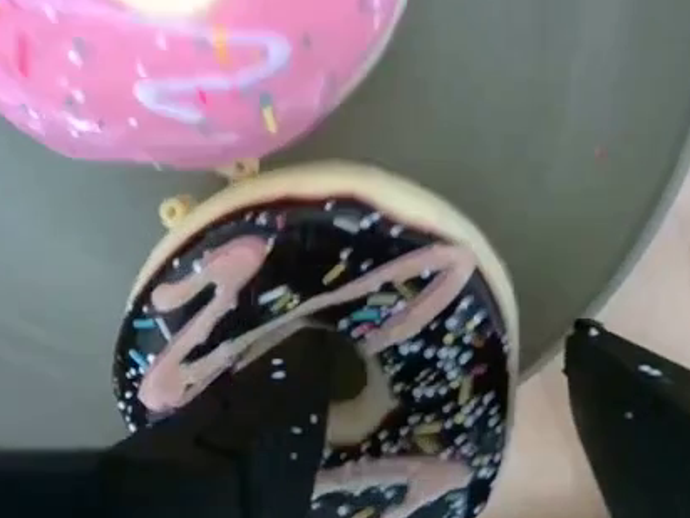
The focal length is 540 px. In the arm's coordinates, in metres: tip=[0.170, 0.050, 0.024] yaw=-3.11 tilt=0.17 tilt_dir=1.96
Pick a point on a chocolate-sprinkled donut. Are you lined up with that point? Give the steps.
Chocolate-sprinkled donut: at (411, 302)
Going straight down, the gripper lands at: (449, 339)
Gap right in the picture ~ -0.009 m
Gap up in the picture ~ 0.013 m
Picture right, in the arm's axes = (cos(yaw), sin(yaw)) = (cos(-3.11), sin(-3.11)) = (-1.000, -0.032)
Picture up, in the arm's axes = (-sin(yaw), cos(yaw)) = (0.032, -1.000)
Move = gap right * picture right + gap up * picture up = -0.009 * (-1.000, -0.032) + 0.013 * (0.032, -1.000) = (0.009, -0.013) m
New position = tip + move = (0.170, 0.050) + (0.009, -0.013) = (0.179, 0.037) m
Distance to move = sqrt(0.009**2 + (-0.013)**2) = 0.016 m
Lined up (within 0.02 m)? 0.016 < 0.02, so yes
